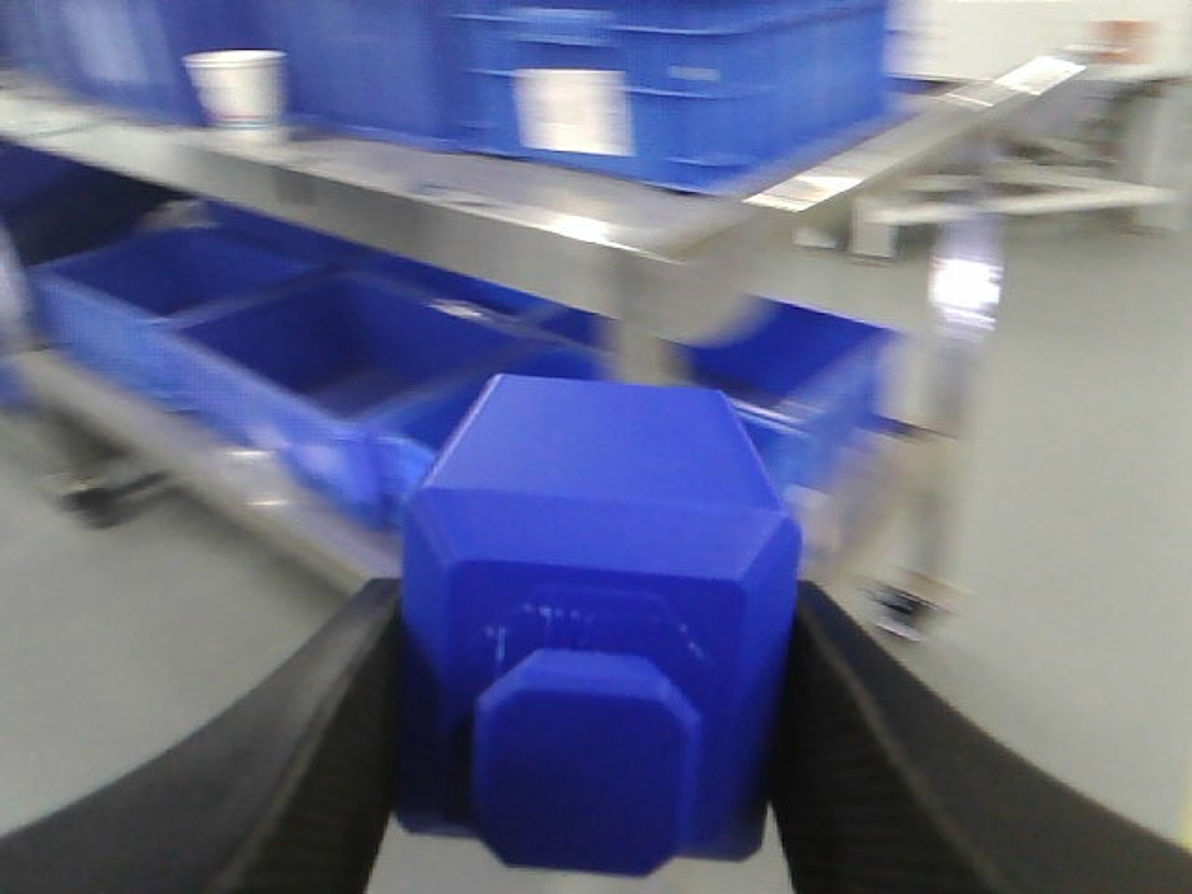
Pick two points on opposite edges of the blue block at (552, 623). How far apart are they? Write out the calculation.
Real size ≈ 4.4 cm
Opposite edges: (403, 612), (786, 642)
Size in pixels = √((786 - 403)² + (642 - 612)²) = 384 px
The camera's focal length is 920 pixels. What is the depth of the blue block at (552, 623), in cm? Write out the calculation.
Distance = focal length · real size / size in pixels = 920 · 4.4 / 384 = 10.5 cm
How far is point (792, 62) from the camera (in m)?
0.853
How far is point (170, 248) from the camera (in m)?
1.836
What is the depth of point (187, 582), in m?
1.778
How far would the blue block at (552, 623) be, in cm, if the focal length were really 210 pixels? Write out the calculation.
Distance = focal length · real size / size in pixels = 210 · 4.4 / 384 = 2.4 cm
